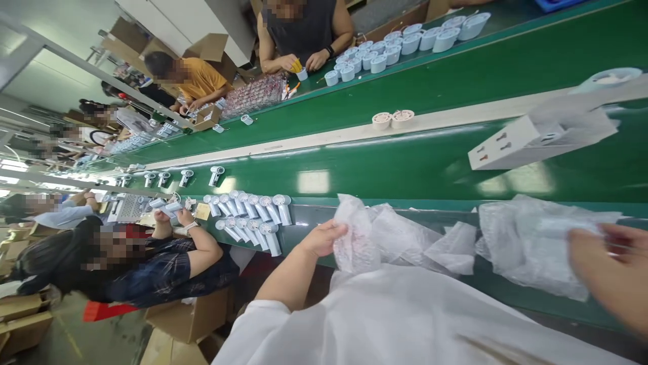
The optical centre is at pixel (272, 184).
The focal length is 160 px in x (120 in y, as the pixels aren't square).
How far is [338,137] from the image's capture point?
657 millimetres

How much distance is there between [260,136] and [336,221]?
0.994 m

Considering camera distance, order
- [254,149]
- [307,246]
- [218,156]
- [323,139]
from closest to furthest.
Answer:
1. [307,246]
2. [323,139]
3. [254,149]
4. [218,156]

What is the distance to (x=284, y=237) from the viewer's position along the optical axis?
0.666m

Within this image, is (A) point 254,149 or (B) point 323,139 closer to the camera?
(B) point 323,139

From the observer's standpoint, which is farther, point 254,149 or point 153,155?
point 153,155

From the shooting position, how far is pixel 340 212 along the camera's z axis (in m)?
0.359

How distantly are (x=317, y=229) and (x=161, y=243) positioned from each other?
0.842 meters

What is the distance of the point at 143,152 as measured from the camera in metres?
2.018

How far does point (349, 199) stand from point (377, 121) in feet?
1.462

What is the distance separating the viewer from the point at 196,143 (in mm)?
1479

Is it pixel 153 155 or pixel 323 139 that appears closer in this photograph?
pixel 323 139

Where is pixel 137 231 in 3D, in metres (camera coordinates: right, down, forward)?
(-1.029, 0.477, 1.214)

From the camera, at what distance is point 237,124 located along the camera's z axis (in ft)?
3.644

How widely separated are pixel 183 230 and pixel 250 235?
52.4 centimetres

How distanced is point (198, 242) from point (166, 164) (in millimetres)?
990

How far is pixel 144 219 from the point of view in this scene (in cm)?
120.1

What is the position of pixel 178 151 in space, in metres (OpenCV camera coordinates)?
(-1.011, -0.459, 1.730)

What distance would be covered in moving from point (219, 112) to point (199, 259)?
1208 millimetres

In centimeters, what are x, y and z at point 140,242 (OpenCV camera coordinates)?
(-55.3, 32.5, 67.2)

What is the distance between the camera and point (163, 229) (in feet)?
3.130

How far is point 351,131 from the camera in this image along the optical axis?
2.043 ft

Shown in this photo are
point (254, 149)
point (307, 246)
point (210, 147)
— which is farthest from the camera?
point (210, 147)
